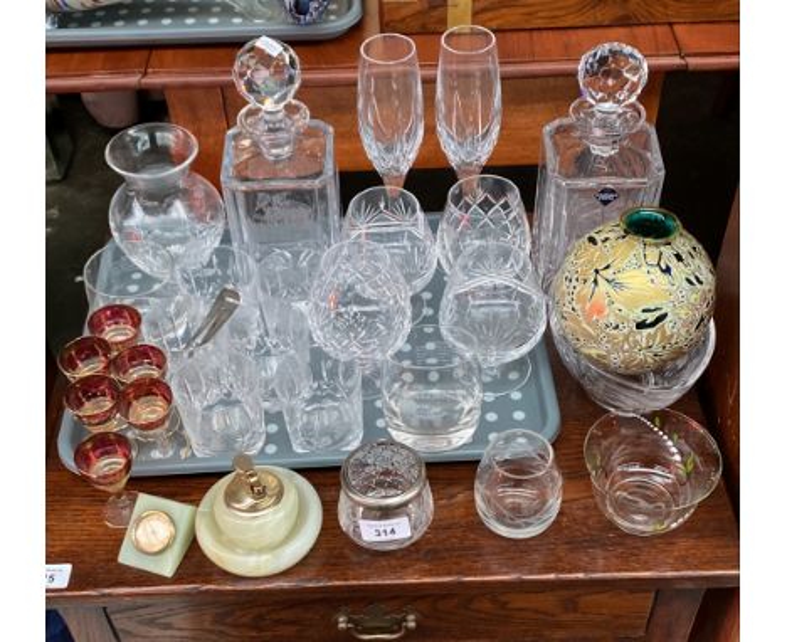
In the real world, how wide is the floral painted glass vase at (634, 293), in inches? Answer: 5.2
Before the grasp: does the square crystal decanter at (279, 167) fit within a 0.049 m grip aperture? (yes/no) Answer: no
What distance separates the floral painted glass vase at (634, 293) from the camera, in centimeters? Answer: 126.3
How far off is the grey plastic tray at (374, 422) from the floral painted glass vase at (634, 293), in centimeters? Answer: 25.2
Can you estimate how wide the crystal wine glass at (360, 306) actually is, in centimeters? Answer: 8.9
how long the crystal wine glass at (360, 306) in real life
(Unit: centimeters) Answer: 13.6
